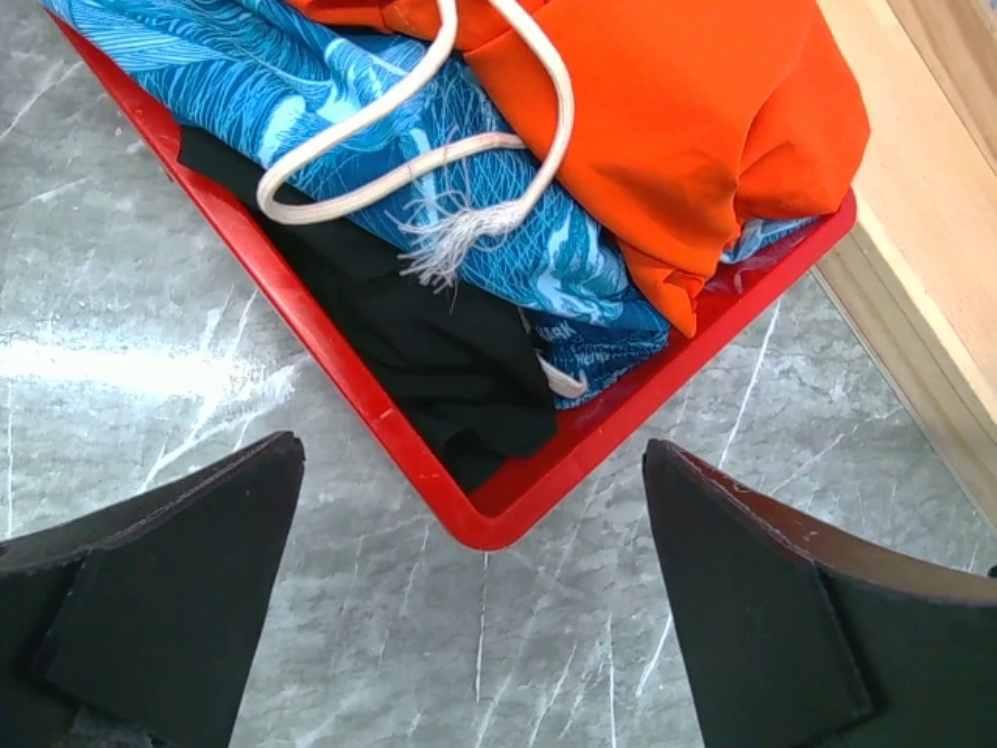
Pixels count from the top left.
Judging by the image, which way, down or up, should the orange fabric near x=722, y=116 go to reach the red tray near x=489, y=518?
down
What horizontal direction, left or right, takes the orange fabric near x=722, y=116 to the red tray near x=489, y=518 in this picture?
left
